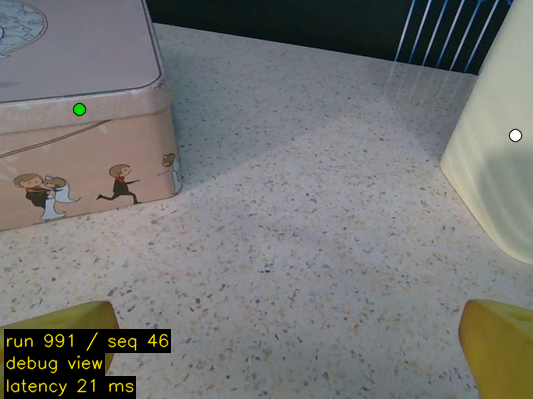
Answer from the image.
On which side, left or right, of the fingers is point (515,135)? right
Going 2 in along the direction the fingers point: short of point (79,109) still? yep
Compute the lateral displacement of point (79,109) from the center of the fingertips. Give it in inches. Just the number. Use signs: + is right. -4.2
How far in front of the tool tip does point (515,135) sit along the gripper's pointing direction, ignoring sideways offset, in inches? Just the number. 5.5
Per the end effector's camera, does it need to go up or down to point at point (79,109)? up
